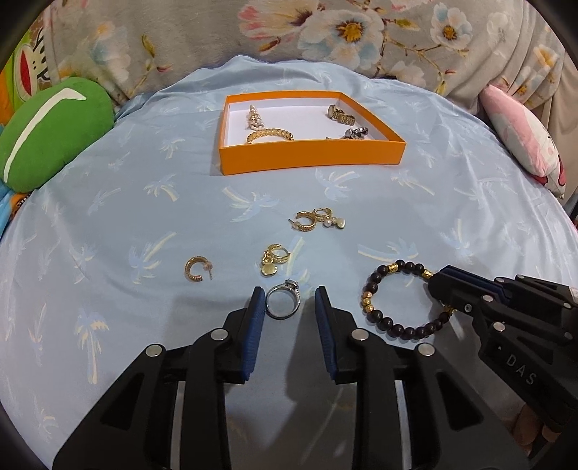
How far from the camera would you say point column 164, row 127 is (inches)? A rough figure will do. 12 inches
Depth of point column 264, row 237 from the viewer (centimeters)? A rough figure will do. 16 centimeters
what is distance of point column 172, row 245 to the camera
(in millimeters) 153 millimeters
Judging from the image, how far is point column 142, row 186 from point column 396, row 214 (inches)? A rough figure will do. 10 inches
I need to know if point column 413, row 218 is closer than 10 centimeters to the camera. No
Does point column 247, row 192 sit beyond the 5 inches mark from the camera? Yes
